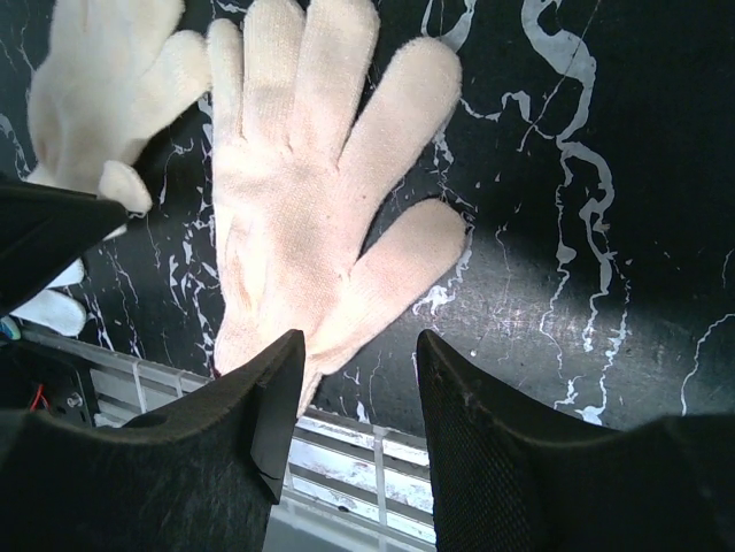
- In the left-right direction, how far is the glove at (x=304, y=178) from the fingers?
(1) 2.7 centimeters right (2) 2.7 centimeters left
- (2) 2.7 centimeters left
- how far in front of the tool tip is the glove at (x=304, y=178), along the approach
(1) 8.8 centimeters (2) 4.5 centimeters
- (1) 8.8 centimeters
